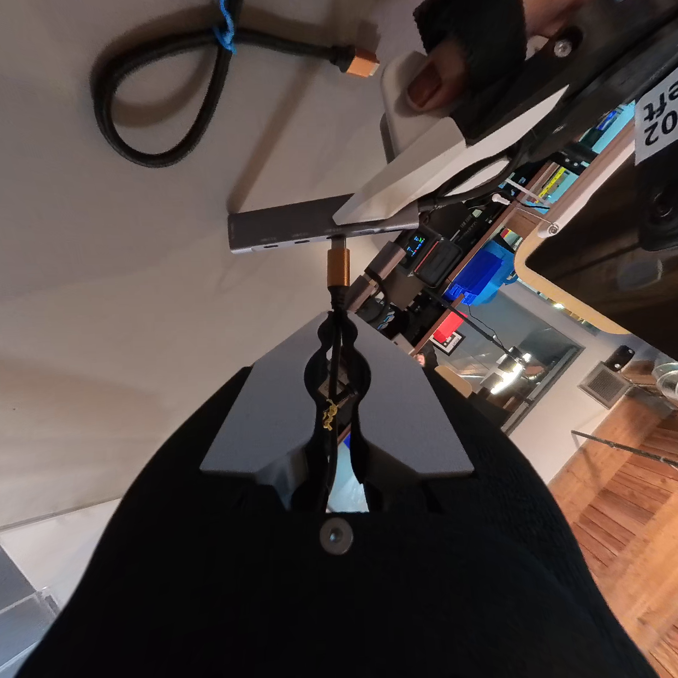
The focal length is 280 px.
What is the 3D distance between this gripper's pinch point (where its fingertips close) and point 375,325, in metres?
0.394

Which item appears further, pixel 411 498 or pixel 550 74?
pixel 550 74

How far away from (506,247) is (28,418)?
2734 mm

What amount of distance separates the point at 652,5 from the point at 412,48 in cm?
13.9

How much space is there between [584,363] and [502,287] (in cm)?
130.9

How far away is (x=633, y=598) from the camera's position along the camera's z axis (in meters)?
2.081

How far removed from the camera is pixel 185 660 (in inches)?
1.49

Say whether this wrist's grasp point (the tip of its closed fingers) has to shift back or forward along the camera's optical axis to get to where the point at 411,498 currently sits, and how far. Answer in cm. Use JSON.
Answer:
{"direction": "back", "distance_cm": 9.5}

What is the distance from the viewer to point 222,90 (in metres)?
0.110

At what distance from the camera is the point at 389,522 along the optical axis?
5.2cm

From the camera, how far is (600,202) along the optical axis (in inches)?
14.78

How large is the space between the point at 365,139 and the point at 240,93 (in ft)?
0.387

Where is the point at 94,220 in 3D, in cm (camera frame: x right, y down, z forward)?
(-9.7, -4.7, 11.3)

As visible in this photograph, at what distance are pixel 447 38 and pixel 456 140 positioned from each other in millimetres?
40

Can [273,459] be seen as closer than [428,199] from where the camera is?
Yes

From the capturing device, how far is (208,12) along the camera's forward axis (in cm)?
9.8

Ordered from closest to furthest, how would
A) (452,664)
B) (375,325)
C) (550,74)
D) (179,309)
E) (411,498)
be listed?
(452,664) < (411,498) < (550,74) < (179,309) < (375,325)

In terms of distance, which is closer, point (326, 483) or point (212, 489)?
point (212, 489)

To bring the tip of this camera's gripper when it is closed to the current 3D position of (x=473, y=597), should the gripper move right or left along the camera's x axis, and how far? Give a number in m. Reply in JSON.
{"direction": "right", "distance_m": 0.021}

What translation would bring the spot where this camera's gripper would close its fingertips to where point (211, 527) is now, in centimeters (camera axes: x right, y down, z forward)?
(-2.3, 4.7, -10.2)

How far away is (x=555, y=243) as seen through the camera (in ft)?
1.349

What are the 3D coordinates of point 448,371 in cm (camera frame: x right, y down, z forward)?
(64.2, 19.1, 166.6)

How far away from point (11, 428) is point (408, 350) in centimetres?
106.6

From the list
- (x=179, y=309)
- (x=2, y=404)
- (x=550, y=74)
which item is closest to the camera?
(x=550, y=74)

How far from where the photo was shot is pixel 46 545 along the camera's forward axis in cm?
20.0

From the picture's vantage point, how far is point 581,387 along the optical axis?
3426 mm

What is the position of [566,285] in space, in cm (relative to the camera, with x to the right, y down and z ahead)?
(34.7, -8.1, 43.4)
